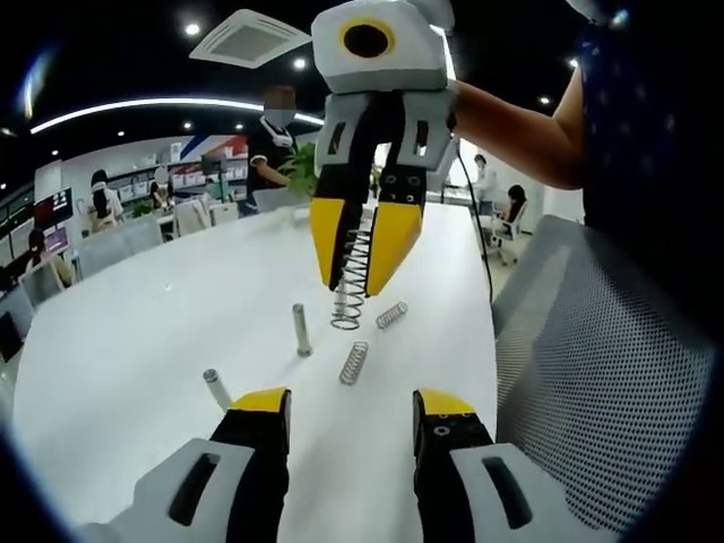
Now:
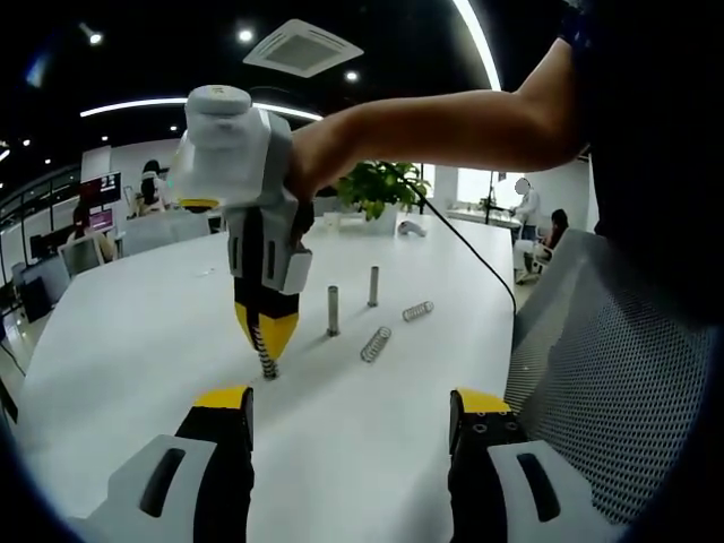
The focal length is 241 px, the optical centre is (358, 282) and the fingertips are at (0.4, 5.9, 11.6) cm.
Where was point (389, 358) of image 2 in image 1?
[369, 373]
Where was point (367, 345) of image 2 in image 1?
[344, 366]
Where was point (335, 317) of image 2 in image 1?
[304, 335]
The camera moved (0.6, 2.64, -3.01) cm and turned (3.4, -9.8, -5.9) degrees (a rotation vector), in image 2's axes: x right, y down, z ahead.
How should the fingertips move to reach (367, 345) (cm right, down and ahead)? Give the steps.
Same point in image 1: (344, 366)
Lens distortion: small
Corrected for the turn = (344, 366) rotated by (-3.4, 9.8, 5.9) degrees = (376, 383)
Parallax in y = 383 − 345 = 38 px
Pixels from centre = 383 − 282 = 101 px
Depth = (focal length × move down − pixels from centre × move ahead) / parallax = (241 × 2.64 − 101 × (-3.01)) / 38 = (636.24 − (-304.01)) / 38 = 940.25 / 38 = 24.7 cm
Right of the camera ≈ 0.9 cm
Down from the camera ≈ 6.7 cm
From the fingertips = (right, down, depth) − fingertips = (0.9, 6.7, 24.7) − (0.4, 5.9, 11.6) = (0.5, 0.8, 13.1) cm
Between the fingers? no
